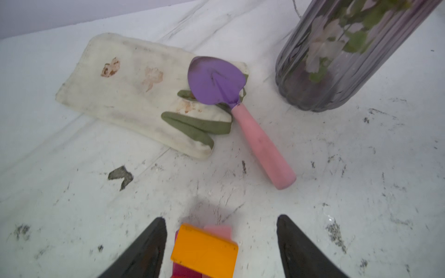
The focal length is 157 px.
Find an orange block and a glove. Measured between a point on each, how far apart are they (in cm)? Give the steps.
Orange block: at (204, 250), depth ≈ 14.3 cm
Glove: at (125, 96), depth ≈ 22.2 cm
Difference in the image plane ≈ 19.2 cm
Depth difference = 22.2 - 14.3 = 7.9 cm
Distance = √(difference in the image plane² + depth difference²) = √(19.2² + 7.9²) = 20.8 cm
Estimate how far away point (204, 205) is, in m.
0.182
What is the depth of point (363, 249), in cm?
16.3
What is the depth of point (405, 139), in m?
0.197
